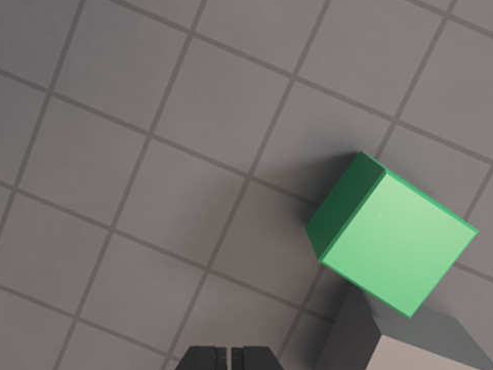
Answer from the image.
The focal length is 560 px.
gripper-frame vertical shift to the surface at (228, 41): Up 2 inches
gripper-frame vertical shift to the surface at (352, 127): Up 1 inch
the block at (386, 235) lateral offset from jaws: Right 2 inches
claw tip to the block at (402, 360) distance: 5 inches
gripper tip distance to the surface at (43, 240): 7 inches
